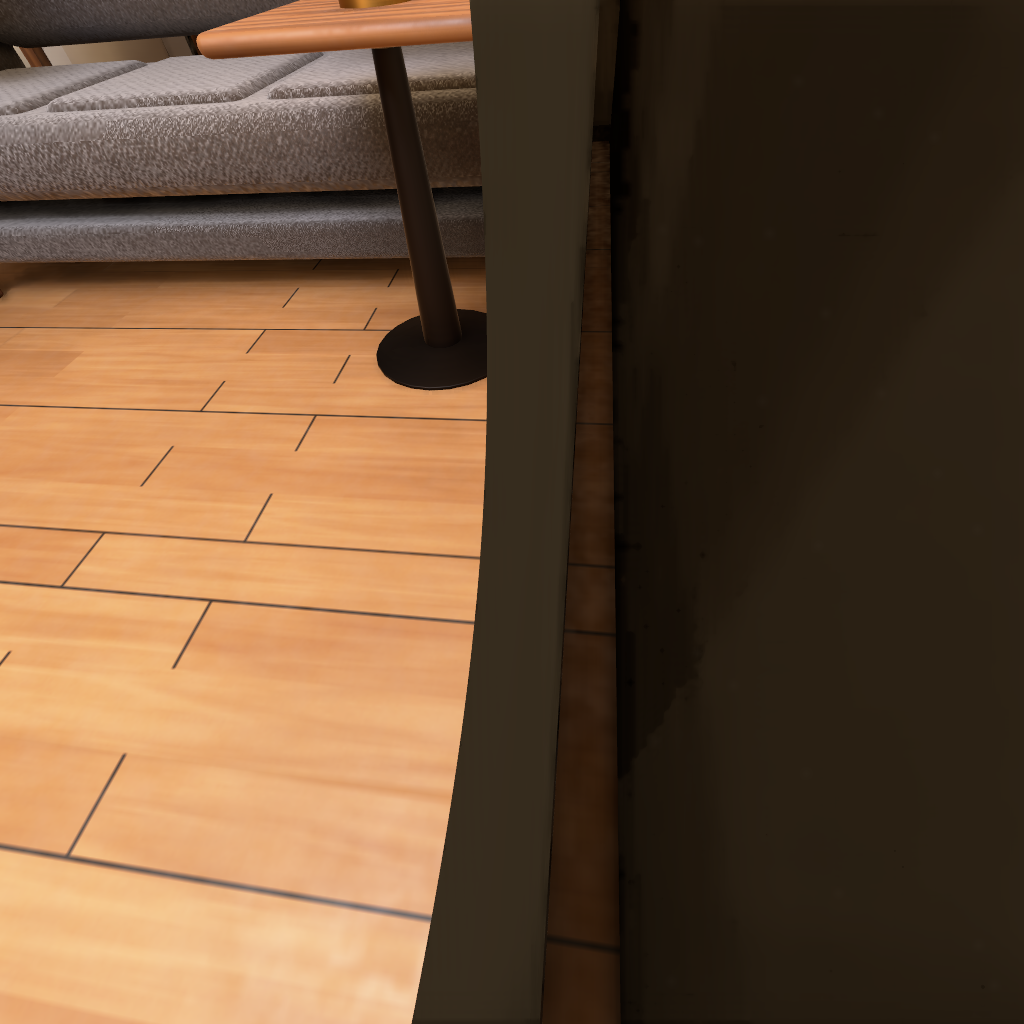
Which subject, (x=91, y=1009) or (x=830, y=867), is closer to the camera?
(x=830, y=867)

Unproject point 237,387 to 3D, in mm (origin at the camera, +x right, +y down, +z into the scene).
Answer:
(-691, -313, 1195)

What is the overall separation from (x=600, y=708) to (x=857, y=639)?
0.59 m

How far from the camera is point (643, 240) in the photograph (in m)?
0.65

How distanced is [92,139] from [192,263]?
0.55 metres

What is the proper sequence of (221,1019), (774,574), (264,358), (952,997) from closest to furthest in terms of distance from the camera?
(952,997)
(774,574)
(221,1019)
(264,358)

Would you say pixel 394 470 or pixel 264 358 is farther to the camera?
pixel 264 358

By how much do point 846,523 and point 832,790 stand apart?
0.245 feet

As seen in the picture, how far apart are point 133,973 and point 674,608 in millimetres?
715

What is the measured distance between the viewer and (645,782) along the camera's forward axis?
0.41m

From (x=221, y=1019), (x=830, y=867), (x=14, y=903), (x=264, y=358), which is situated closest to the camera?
(x=830, y=867)

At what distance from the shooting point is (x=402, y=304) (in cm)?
140.0

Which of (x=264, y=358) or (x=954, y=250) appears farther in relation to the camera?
(x=264, y=358)

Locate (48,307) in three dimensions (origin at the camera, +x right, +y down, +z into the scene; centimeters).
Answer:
(-150.0, -66.2, 153.7)

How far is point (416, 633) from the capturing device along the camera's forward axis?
75.1cm

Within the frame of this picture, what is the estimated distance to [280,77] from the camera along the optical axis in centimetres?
126.5

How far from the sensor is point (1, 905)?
1.868 feet

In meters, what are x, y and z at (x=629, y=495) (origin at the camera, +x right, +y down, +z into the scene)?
(0.161, -0.023, 0.651)

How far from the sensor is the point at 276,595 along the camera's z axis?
811mm

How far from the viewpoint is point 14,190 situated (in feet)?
4.13

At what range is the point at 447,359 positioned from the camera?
3.842 ft

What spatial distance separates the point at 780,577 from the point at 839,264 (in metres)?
0.10

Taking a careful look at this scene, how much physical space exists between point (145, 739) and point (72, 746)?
0.10 meters
